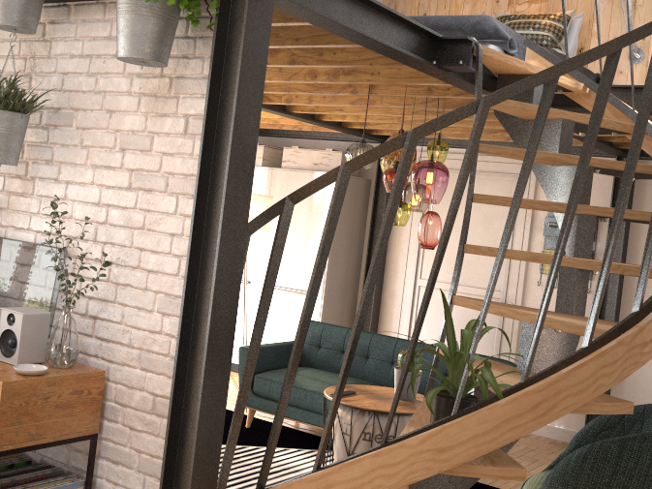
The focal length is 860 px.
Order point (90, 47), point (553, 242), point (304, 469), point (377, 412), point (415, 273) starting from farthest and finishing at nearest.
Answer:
point (415, 273) → point (553, 242) → point (304, 469) → point (377, 412) → point (90, 47)

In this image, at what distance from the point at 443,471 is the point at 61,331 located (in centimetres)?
143

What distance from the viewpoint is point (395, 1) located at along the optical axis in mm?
8055

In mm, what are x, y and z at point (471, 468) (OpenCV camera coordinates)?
(466, 716, 2758)

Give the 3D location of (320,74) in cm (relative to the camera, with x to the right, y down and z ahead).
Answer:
(-3, -98, 493)

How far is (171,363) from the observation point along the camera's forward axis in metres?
3.05

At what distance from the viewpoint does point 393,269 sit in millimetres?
8010

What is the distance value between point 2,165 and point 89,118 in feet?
1.81

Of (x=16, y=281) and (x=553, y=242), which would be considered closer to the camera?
(x=16, y=281)

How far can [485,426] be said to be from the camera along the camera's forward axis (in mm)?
2728

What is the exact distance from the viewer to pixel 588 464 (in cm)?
356

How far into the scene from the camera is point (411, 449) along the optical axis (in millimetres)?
2746

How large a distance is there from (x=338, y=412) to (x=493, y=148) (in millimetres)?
1818

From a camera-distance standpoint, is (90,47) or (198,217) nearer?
(198,217)

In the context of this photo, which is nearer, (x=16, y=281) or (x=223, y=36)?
(x=223, y=36)

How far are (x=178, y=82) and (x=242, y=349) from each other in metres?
3.54

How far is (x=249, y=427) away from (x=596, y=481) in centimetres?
331

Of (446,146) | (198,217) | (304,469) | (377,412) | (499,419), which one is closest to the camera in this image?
(499,419)

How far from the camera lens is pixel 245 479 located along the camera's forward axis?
5.18 m

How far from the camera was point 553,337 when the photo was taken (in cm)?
334

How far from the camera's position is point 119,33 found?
9.48 ft

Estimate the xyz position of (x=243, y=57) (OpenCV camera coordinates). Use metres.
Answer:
(-0.27, -0.61, 2.81)

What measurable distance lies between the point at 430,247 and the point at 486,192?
8.20ft
